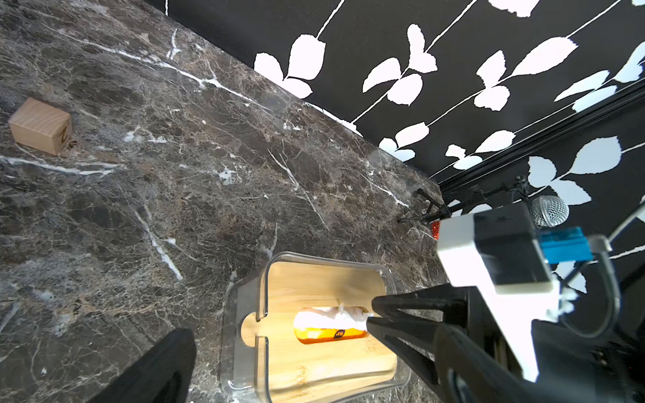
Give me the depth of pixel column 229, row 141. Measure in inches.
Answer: Roughly 14.5in.
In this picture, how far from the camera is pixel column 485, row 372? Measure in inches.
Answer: 2.9in.
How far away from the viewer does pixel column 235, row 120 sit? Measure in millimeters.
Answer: About 393mm from the camera.
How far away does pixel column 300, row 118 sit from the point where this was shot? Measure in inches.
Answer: Depth: 19.9in.
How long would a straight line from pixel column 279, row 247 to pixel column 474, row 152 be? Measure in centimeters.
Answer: That's roughly 71.8cm.
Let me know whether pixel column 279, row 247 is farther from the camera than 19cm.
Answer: yes
